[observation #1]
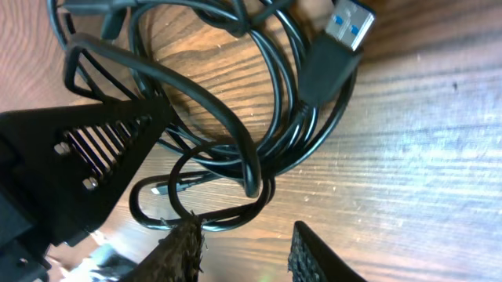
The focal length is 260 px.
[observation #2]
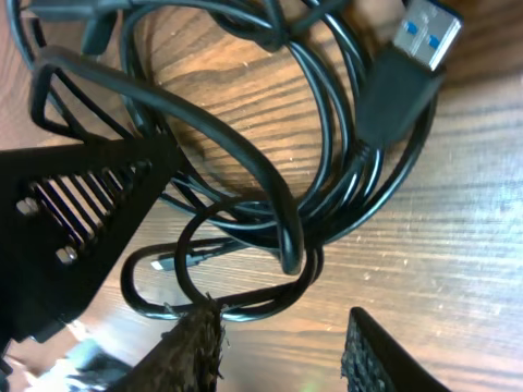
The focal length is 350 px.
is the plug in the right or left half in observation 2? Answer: Right.
